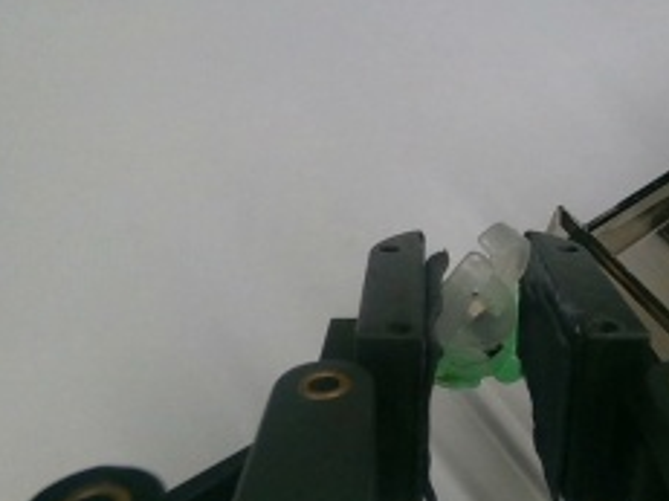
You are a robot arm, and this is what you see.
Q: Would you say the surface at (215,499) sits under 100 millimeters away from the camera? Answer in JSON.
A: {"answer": true}
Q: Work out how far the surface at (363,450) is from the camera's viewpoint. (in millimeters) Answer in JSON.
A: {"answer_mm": 59}
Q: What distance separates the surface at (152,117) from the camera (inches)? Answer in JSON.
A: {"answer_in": 8.3}
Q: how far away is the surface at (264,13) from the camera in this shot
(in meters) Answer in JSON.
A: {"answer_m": 0.246}
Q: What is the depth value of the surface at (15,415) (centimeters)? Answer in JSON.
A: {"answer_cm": 15.3}
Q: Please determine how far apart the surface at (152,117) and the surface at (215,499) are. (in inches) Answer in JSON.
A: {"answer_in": 6.6}
